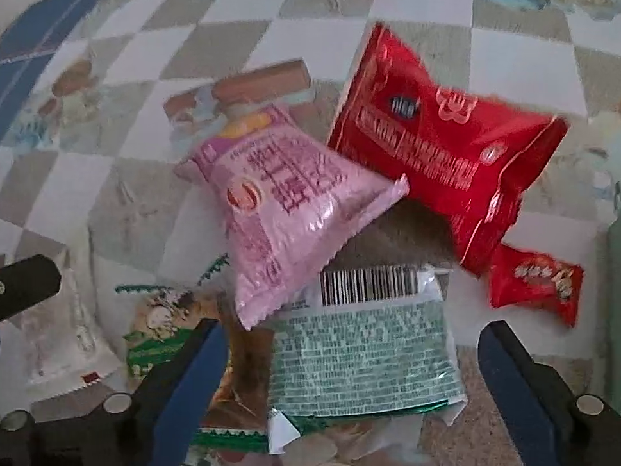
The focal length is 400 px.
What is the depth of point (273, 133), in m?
0.146
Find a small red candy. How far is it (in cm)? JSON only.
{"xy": [522, 278], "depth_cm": 13.9}
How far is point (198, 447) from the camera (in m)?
0.137
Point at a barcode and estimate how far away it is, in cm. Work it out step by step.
Pixel: (383, 281)
Endpoints: (321, 289), (418, 280)
Span in the image = √((418 - 321)² + (289 - 280)²) = 97 px
Physical span ≈ 3.3 cm
Depth = focal length · physical span / span in the image = 400 · 3.3 / 97 = 13.6 cm
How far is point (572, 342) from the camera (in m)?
0.136
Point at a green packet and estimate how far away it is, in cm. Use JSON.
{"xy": [166, 315], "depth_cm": 14.3}
